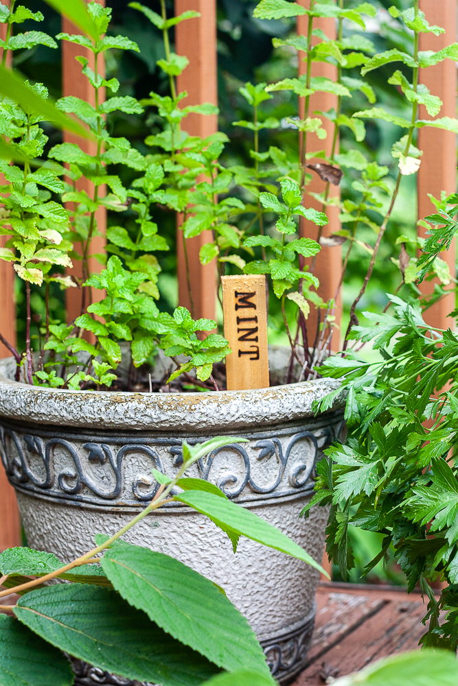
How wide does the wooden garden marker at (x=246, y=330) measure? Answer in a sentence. I'd say 3.8 cm.
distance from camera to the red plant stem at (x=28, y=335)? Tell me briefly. Approximately 88.5 cm.
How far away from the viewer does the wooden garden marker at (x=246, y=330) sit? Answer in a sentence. I'd estimate 84.9 cm.
